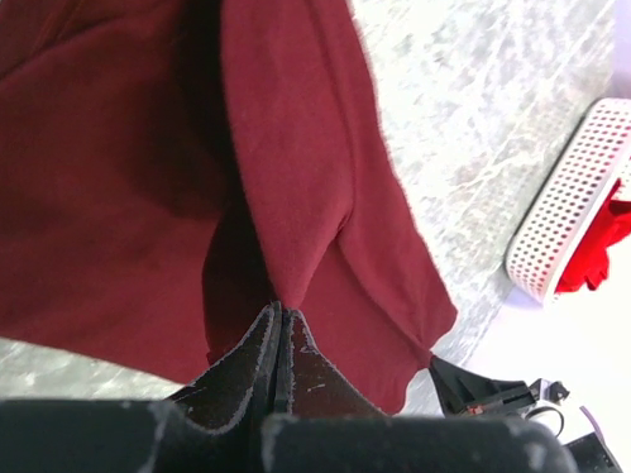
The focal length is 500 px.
How much distance separates the camera from the point at (266, 42)?
Answer:
about 250mm
How much distance separates the camera from the point at (205, 452)?
Answer:
about 42mm
How much distance separates the camera from the point at (420, 29)?
Answer:
about 369mm
How much distance separates the camera from the point at (171, 67)?
Answer:
about 228mm
